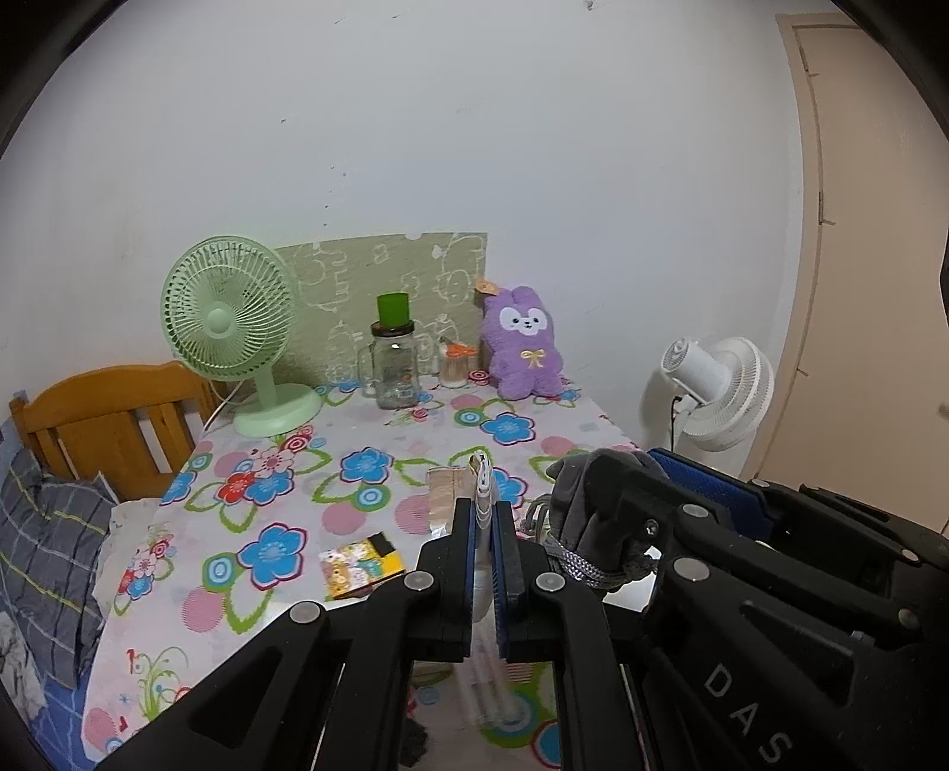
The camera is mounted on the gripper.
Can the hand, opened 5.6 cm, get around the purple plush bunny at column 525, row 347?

No

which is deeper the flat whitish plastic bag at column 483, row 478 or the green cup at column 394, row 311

green cup

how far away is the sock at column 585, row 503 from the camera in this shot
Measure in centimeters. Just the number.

11.4

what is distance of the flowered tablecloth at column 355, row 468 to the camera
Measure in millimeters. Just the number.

460

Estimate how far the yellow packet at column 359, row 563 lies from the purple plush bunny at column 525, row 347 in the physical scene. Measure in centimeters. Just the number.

44.9

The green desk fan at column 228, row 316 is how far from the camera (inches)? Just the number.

15.0

